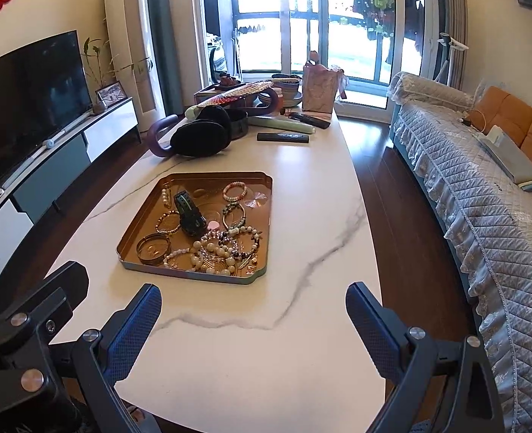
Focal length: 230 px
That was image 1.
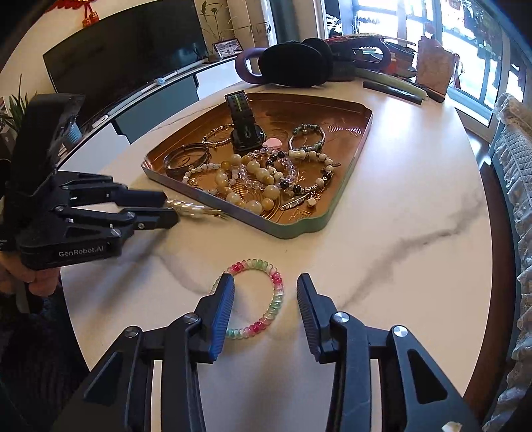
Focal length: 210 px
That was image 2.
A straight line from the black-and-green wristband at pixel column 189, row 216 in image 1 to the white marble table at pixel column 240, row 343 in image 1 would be 206 millimeters long.
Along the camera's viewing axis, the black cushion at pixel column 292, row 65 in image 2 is 311 millimeters out.
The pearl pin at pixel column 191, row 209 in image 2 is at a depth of 178 millimeters.
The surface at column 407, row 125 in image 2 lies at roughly 239 millimeters from the camera.
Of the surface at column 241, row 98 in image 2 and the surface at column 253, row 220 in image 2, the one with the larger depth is the surface at column 241, row 98 in image 2.
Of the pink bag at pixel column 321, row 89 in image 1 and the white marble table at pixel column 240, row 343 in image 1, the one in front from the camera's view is the white marble table.
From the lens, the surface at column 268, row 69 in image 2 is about 340 millimeters away.
